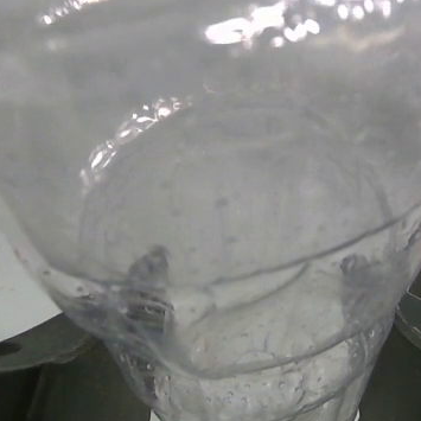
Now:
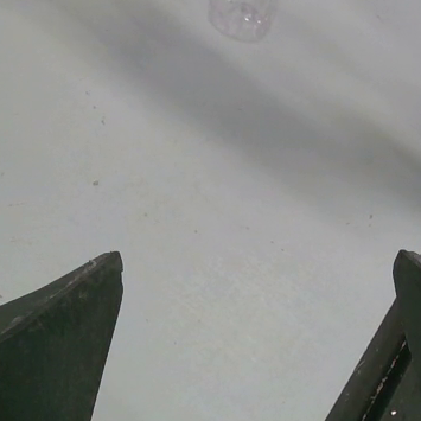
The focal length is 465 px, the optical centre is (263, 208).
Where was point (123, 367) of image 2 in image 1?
hidden
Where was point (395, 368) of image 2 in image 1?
out of view
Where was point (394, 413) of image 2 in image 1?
out of view
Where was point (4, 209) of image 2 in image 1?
out of view
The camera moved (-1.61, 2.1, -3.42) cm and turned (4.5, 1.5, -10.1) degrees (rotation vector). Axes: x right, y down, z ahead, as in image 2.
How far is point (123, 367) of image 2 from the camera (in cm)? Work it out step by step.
In image 1: hidden, so can't triangulate
Depth by eye ≈ 31.8 cm
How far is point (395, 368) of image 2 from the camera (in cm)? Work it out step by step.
In image 1: out of view, so can't triangulate
Depth by eye ≈ 36.8 cm
